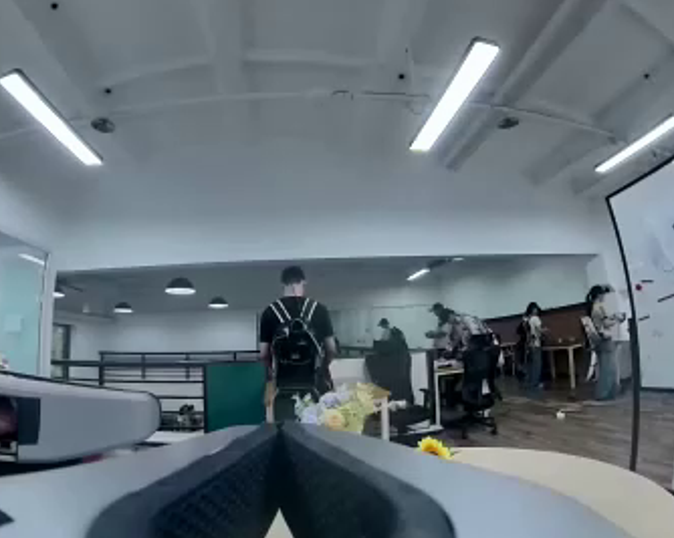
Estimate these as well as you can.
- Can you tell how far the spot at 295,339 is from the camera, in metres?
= 1.81
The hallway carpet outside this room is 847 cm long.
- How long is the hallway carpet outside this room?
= The hallway carpet is 847 cm long.
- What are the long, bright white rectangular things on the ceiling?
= Ceiling light fixtures
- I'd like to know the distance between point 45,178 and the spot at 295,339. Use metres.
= 4.04
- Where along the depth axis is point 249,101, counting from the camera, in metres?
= 2.87
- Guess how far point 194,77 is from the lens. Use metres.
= 2.36
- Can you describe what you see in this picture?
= From behind a dark and grey gripper, you see an office-like room with several people standing or leaning near desks, a person with a backpack facing away, some flowers, a whiteboard and long ceiling lights.
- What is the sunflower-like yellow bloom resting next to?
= It is next to the edge of the pale, rounded tabletop.
